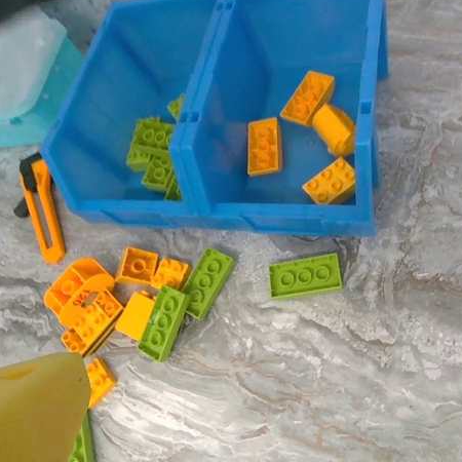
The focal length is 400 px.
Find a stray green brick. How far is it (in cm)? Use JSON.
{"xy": [306, 275], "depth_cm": 35.8}
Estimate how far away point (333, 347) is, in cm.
33.5
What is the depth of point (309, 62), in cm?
46.9
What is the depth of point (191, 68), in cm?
50.7
